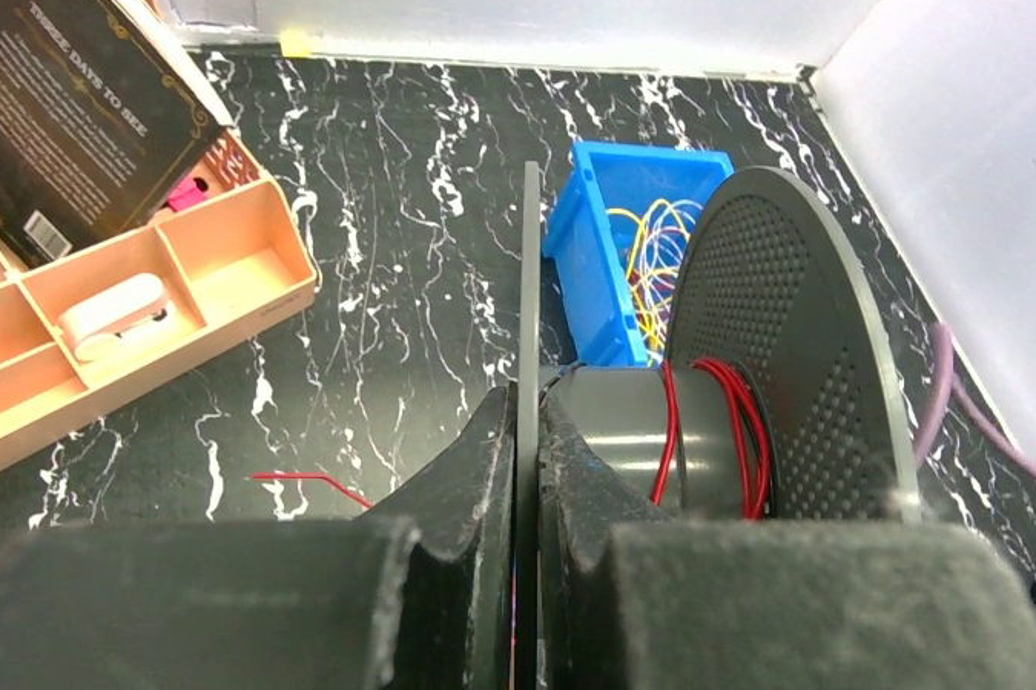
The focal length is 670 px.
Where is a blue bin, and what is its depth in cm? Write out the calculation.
Location: (626, 175)
Endpoints: (574, 335), (657, 148)
Size in pixels = √((657 − 574)² + (335 − 148)²) = 205 px
Actual size ≈ 17.7 cm
Distance = focal length × actual size ÷ size in pixels = 670 × 17.7 ÷ 205 = 57.8 cm
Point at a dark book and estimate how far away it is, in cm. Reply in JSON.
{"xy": [75, 115], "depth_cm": 38.5}
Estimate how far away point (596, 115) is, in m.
0.742
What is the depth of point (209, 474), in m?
0.444
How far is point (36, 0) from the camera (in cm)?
35.8
